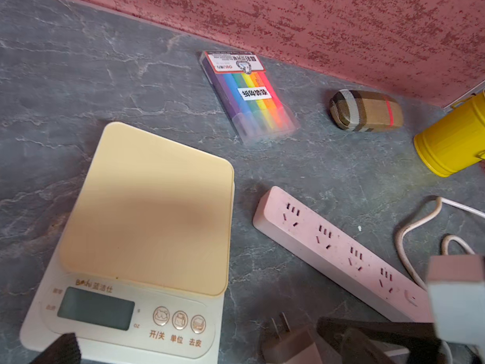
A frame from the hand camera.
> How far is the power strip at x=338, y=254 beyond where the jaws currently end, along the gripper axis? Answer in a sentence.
Looking down the gripper's axis, the fingertips are behind the power strip at x=338, y=254 by 0.161 m.
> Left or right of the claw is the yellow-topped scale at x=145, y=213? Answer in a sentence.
To line up with the yellow-topped scale at x=145, y=213, the gripper must shift left.
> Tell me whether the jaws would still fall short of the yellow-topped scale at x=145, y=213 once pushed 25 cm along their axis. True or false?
false
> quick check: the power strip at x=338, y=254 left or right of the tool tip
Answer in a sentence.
To grasp the power strip at x=338, y=254, the jaws have to slide right.
